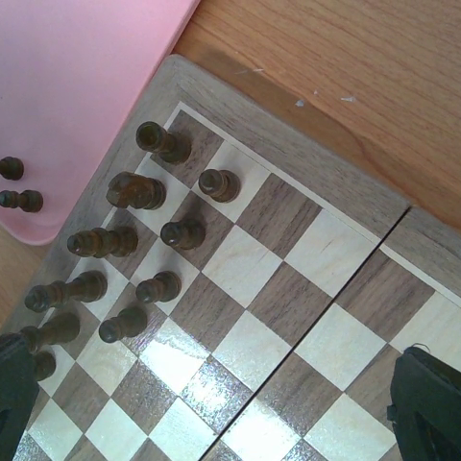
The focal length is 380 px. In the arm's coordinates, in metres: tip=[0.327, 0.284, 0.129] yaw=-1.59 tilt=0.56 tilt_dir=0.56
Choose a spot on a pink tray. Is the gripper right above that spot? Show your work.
Pink tray: pixel (45, 77)
Where the gripper would land: (277, 302)
Error right in the image ≈ -0.161 m
Error up in the image ≈ 0.137 m
Image right, in the arm's axes = (cos(yaw), sin(yaw)) = (cos(-1.59), sin(-1.59)) = (-0.019, -1.000)
Image up, in the arm's axes = (-sin(yaw), cos(yaw)) = (1.000, -0.019)
Move = error right · image right + error up · image up = -0.161 · (-0.019, -1.000) + 0.137 · (1.000, -0.019) = (0.140, 0.158) m
Goal = tip + move = (0.327, 0.284) + (0.140, 0.158) = (0.467, 0.442) m
Distance to move = √(0.140² + 0.158²) = 0.211 m
Lined up (within 0.02 m)? 0.211 ≥ 0.02, so no
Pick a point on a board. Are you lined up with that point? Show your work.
Board: pixel (267, 360)
Where the gripper would land: (277, 302)
Error right in the image ≈ -0.004 m
Error up in the image ≈ -0.029 m
Image right, in the arm's axes = (cos(yaw), sin(yaw)) = (cos(-1.59), sin(-1.59)) = (-0.019, -1.000)
Image up, in the arm's axes = (-sin(yaw), cos(yaw)) = (1.000, -0.019)
Move = error right · image right + error up · image up = -0.004 · (-0.019, -1.000) + (-0.029) · (1.000, -0.019) = (-0.029, 0.005) m
Goal = tip + move = (0.327, 0.284) + (-0.029, 0.005) = (0.298, 0.289) m
Distance to move = √((-0.029)² + 0.005²) = 0.029 m
Lined up (within 0.02 m)? 0.029 ≥ 0.02, so no
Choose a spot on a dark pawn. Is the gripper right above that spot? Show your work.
Dark pawn: pixel (129, 324)
Where the gripper would land: (277, 302)
Error right in the image ≈ -0.073 m
Error up in the image ≈ -0.013 m
Image right, in the arm's axes = (cos(yaw), sin(yaw)) = (cos(-1.59), sin(-1.59)) = (-0.019, -1.000)
Image up, in the arm's axes = (-sin(yaw), cos(yaw)) = (1.000, -0.019)
Move = error right · image right + error up · image up = -0.073 · (-0.019, -1.000) + (-0.013) · (1.000, -0.019) = (-0.012, 0.073) m
Goal = tip + move = (0.327, 0.284) + (-0.012, 0.073) = (0.315, 0.357) m
Distance to move = √((-0.012)² + 0.073²) = 0.074 m
Lined up (within 0.02 m)? 0.074 ≥ 0.02, so no
